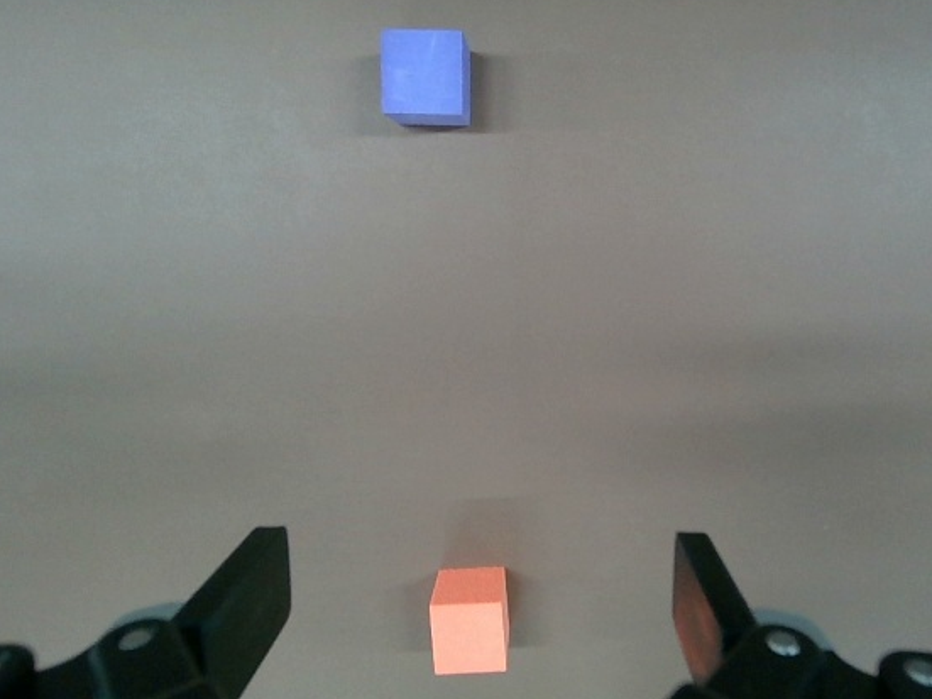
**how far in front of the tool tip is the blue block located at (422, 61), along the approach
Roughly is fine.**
33 cm

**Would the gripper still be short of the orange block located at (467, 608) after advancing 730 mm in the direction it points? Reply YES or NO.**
NO

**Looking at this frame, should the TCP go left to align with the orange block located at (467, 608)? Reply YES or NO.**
YES

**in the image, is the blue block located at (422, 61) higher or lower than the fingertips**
Higher

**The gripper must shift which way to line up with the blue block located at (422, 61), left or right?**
Left

